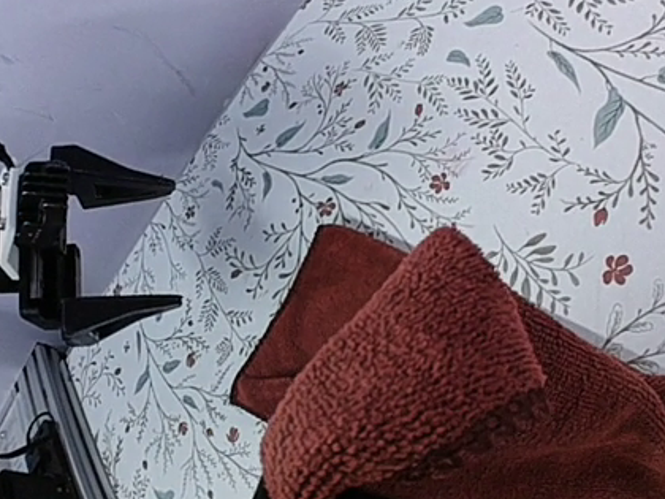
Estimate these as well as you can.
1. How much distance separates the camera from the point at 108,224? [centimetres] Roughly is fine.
55 centimetres, roughly.
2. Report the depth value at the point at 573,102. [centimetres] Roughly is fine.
It's 30 centimetres away.
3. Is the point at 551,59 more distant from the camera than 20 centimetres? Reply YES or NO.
YES.
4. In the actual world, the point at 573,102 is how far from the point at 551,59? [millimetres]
Straight line: 38 millimetres.
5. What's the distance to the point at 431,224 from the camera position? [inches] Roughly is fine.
13 inches.
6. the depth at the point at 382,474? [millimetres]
Depth: 80 millimetres.
